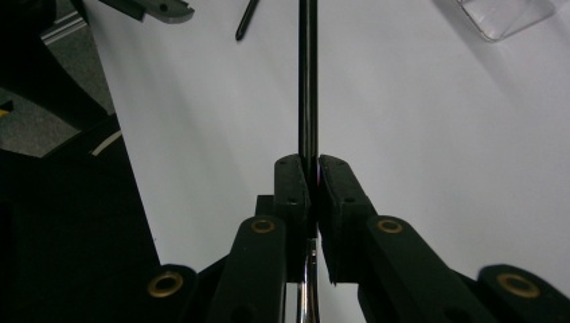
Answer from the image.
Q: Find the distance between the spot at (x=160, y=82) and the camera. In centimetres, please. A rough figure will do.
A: About 26 cm.
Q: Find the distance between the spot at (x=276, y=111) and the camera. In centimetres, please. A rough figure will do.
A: About 24 cm.
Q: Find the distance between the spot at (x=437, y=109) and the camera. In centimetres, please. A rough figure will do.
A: About 22 cm.
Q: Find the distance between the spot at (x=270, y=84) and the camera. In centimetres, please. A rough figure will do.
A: About 25 cm.
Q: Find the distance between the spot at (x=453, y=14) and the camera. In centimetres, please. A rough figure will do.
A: About 24 cm.
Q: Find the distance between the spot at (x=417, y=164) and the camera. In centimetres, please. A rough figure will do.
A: About 21 cm.
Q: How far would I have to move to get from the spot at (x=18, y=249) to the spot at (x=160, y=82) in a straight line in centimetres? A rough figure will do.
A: About 17 cm.
